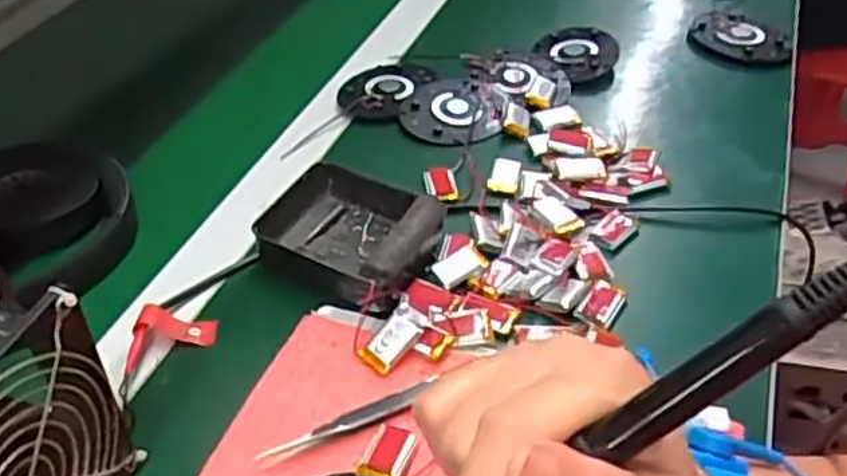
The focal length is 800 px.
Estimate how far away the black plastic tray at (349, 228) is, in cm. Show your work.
Edges: (265, 211), (427, 264)
Physical span ≈ 10.2 cm
Span in the image = √((427 − 265)² + (264 − 211)²) = 170 px
Distance = focal length × physical span / span in the image = 800 × 10.2 / 170 = 48.0 cm
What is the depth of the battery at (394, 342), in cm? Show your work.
Edges: (370, 367), (422, 316)
Physical span ≈ 3.8 cm
Span in the image = √((422 − 370)² + (367 − 316)²) = 73 px
Distance = focal length × physical span / span in the image = 800 × 3.8 / 73 = 41.6 cm
